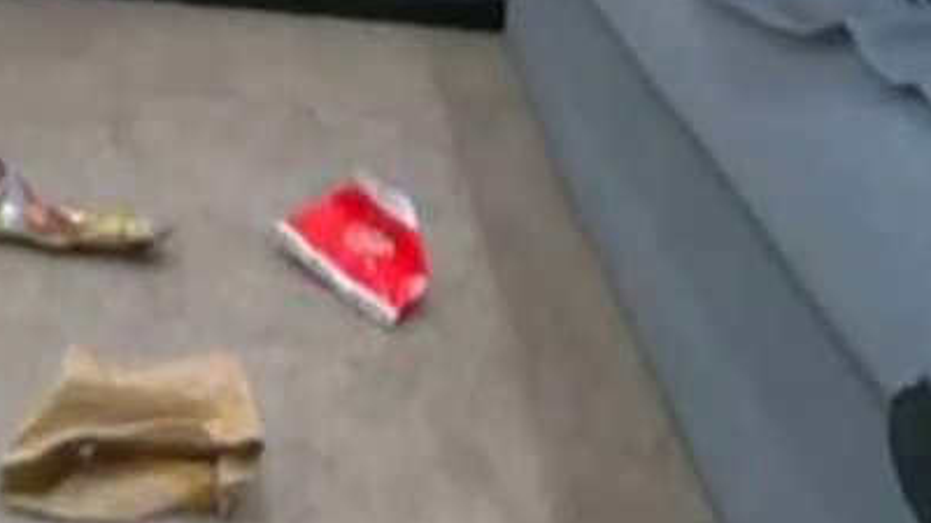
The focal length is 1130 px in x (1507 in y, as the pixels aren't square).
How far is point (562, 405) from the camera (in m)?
0.955
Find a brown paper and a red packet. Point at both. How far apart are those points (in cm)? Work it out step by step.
Brown paper: pixel (131, 442), depth ≈ 78.2 cm
Red packet: pixel (357, 233), depth ≈ 109.2 cm
Gap in the image plane ≈ 21.9 cm
Depth gap = 109.2 − 78.2 = 31.0 cm
Straight-line distance = √(gap in the image plane² + depth gap²) = √(21.9² + 31.0²) = 38.0 cm
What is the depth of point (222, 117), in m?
1.408
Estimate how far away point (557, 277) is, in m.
1.141
